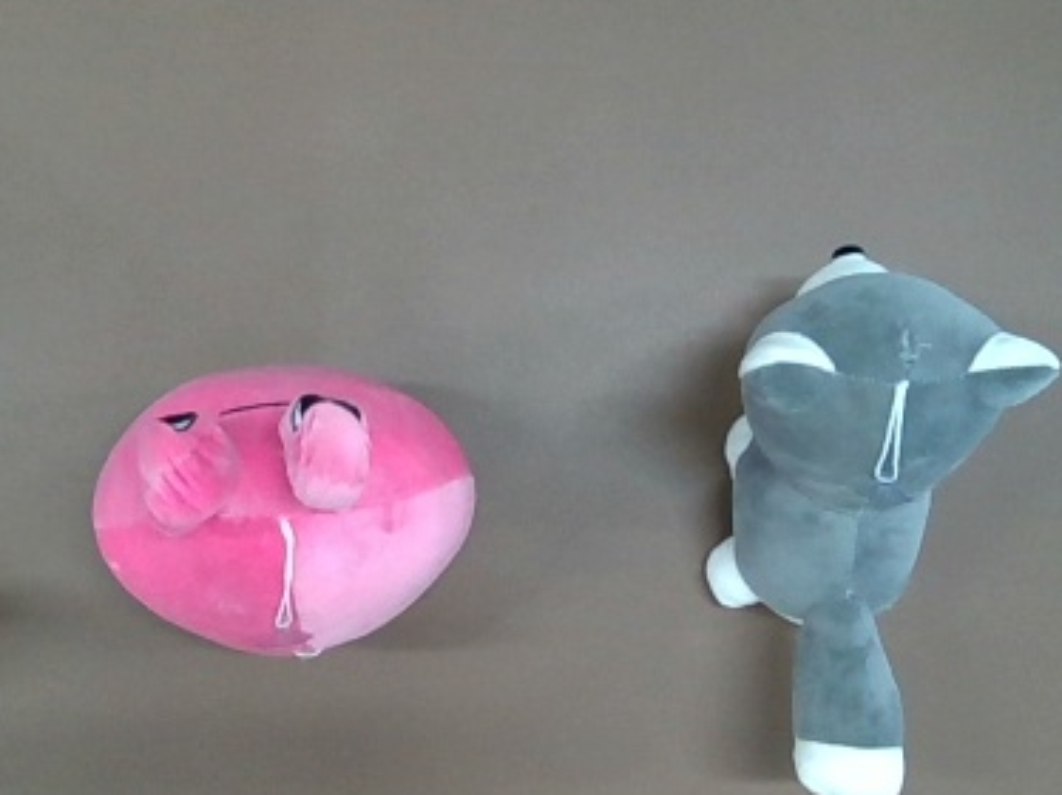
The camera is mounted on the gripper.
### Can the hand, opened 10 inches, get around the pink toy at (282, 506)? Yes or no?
Yes.

